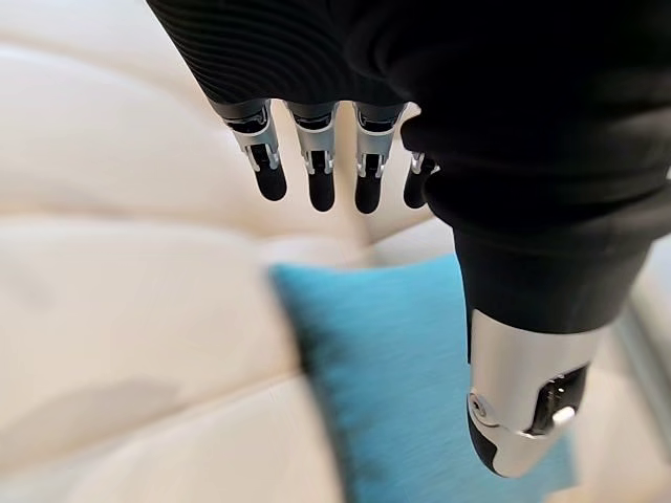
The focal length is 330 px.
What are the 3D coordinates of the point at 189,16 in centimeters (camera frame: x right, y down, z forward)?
(-3.0, -4.9, 6.4)

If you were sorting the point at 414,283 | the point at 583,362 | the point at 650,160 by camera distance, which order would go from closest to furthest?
the point at 650,160 < the point at 583,362 < the point at 414,283

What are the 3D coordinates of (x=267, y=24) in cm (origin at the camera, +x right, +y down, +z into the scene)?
(-1.5, -4.8, 6.5)

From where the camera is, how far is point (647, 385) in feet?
1.699

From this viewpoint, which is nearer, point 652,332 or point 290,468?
point 290,468

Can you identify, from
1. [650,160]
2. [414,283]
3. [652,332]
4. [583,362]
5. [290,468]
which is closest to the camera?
[650,160]

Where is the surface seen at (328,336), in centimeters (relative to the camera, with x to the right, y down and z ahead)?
(-1.4, 6.7, 33.1)

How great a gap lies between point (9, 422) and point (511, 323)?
0.749 ft

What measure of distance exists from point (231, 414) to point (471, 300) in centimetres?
22.6

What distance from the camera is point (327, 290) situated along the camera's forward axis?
0.347 meters

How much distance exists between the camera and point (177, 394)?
0.219m

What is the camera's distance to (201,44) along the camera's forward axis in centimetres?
7.2

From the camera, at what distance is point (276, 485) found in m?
0.244

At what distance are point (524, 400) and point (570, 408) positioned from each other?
0.011 m

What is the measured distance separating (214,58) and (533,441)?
0.381 ft

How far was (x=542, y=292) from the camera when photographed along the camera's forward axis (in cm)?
5.6

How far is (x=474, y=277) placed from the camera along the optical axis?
64 millimetres

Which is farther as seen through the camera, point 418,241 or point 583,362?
point 418,241

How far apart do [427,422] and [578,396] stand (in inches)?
11.02

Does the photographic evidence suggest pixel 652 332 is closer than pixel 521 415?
No

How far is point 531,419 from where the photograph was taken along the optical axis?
7.4 centimetres

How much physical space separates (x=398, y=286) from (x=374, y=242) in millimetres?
229

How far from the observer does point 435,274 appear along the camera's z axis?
409 millimetres
